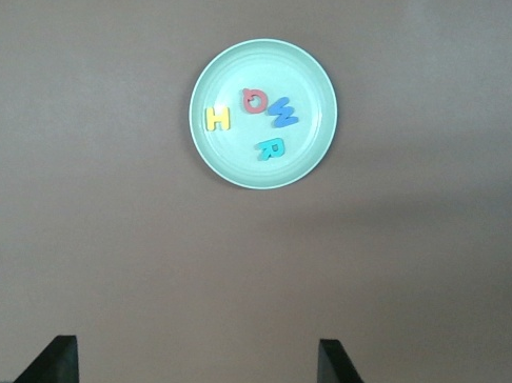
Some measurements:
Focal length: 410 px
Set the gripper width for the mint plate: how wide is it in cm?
20.1

